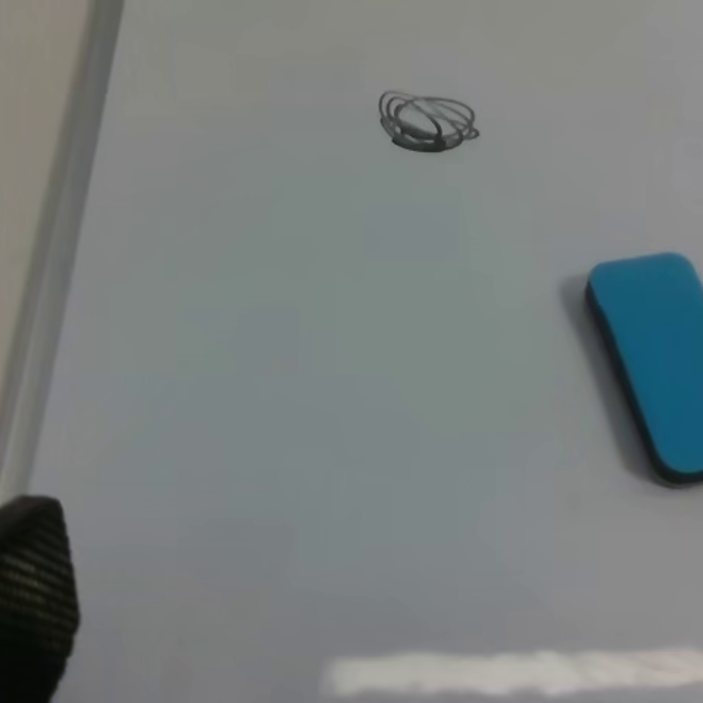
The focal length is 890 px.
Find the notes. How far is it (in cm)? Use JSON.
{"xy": [428, 119], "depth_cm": 57.4}
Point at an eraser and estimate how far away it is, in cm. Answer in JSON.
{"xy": [681, 366], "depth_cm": 45.5}
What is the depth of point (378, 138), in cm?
56.9
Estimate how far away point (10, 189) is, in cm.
56.0
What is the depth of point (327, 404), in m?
0.48
